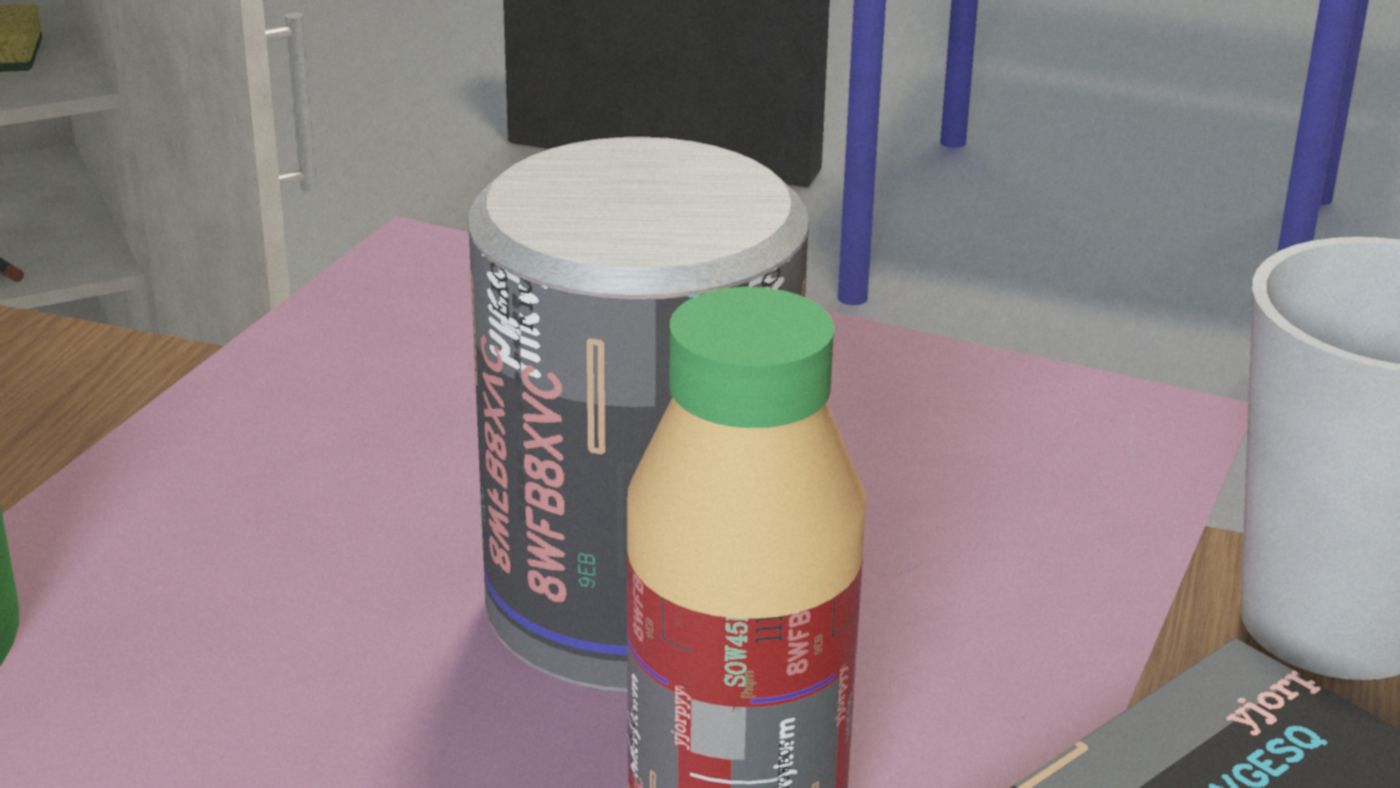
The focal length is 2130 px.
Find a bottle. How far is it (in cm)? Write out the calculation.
Pixel: (744, 556)
Opposite edges: (628, 537), (863, 537)
Span in the image = 863 - 628 = 235 px
Physical span: about 4.4 cm
Depth = focal length * physical span / span in the image = 2130 * 4.4 / 235 = 39.9 cm
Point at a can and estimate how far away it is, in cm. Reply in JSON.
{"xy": [596, 363], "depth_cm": 44.1}
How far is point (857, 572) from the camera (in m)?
0.41
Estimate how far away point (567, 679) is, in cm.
48.7
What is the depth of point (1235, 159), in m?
2.24
